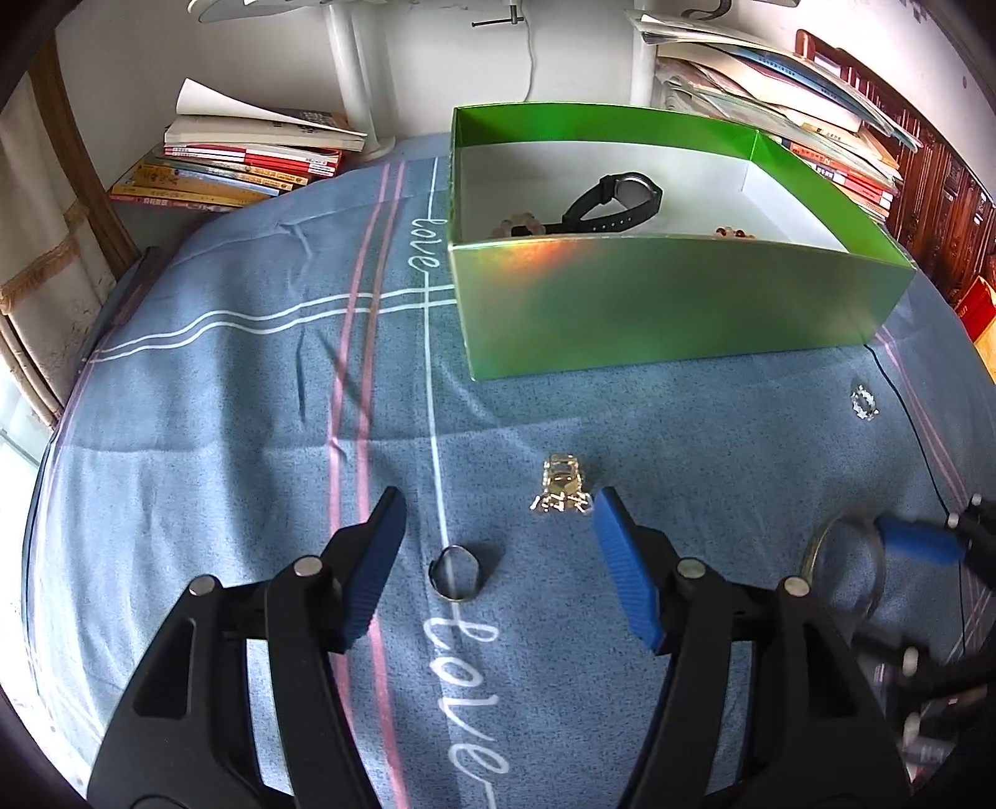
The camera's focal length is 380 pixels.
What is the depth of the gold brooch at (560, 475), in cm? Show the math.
Physical span: about 2.1 cm
Opposite edges: (560, 511), (561, 454)
Span in pixels = sqrt((561 - 560)^2 + (511 - 454)^2) = 57 px
Depth = focal length * physical span / span in pixels = 380 * 2.1 / 57 = 14.0 cm
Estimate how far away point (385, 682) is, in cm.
10.2
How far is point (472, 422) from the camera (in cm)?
16.2
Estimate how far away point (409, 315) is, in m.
0.20
